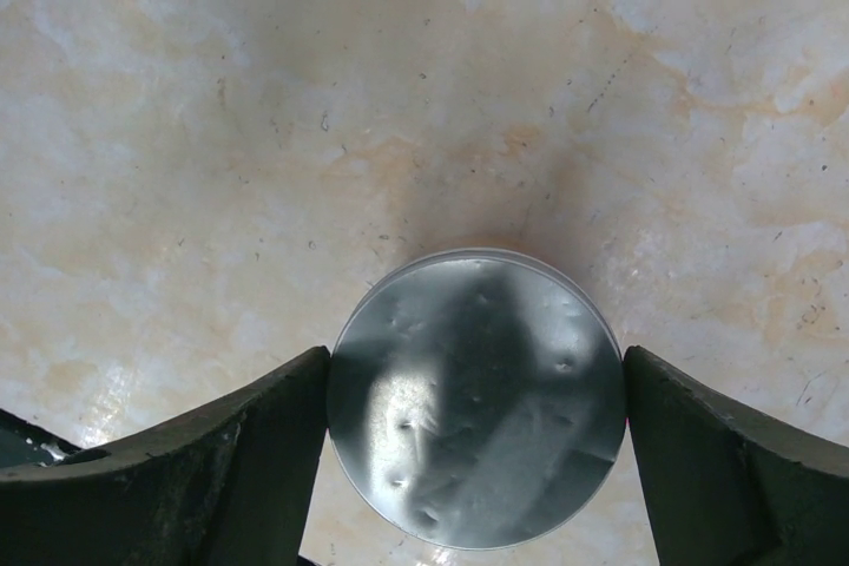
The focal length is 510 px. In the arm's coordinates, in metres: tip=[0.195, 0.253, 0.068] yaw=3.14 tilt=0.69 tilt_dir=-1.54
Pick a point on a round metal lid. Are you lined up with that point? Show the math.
Round metal lid: at (476, 394)
Spot straight below the gripper: (479, 356)
Offset right in the image ≈ 0.000 m
Offset up in the image ≈ -0.005 m
Image right, in the arm's axes = (cos(yaw), sin(yaw)) = (cos(3.14), sin(3.14)) = (-1.000, 0.002)
Image up, in the arm's axes = (-sin(yaw), cos(yaw)) = (-0.002, -1.000)
Move = offset right × image right + offset up × image up = 0.000 × (-1.000, 0.002) + (-0.005) × (-0.002, -1.000) = (0.000, 0.005) m
New position = tip + move = (0.195, 0.253) + (0.000, 0.005) = (0.195, 0.258) m
Distance to move = √(0.000² + 0.005²) = 0.005 m
Lined up (within 0.02 m)? 0.005 < 0.02, so yes
